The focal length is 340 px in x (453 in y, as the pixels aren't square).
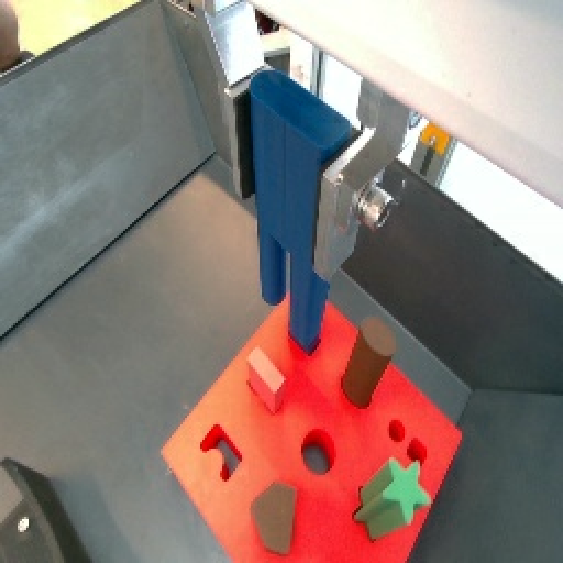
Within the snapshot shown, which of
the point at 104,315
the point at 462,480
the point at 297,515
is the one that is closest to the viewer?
the point at 297,515

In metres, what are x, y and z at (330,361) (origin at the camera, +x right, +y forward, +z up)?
(0.066, 0.402, -0.071)

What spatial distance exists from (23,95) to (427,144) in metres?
0.547

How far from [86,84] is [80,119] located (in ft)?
0.138

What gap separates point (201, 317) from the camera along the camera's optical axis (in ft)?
1.576

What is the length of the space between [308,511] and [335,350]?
0.445 ft

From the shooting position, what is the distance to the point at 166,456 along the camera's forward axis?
355 millimetres

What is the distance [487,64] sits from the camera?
0.059 m

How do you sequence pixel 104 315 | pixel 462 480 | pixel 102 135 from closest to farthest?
pixel 462 480
pixel 104 315
pixel 102 135

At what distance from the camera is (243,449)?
35.9 cm

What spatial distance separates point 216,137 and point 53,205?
26.7cm

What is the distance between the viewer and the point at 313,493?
343mm

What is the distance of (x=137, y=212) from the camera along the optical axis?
54.7cm

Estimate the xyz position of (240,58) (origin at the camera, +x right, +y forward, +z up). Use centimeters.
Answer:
(-1.2, 12.3, 6.0)

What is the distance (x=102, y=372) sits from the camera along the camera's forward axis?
444mm

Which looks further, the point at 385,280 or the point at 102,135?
the point at 102,135

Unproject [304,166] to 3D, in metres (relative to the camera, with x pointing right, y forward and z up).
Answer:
(0.010, 0.116, 0.029)

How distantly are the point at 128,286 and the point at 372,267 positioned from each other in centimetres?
35.2

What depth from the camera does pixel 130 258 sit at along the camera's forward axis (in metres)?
0.521

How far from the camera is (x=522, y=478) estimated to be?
33.5cm

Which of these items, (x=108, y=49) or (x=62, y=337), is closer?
(x=62, y=337)

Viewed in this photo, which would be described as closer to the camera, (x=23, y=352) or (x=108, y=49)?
(x=23, y=352)

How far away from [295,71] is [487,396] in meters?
0.420
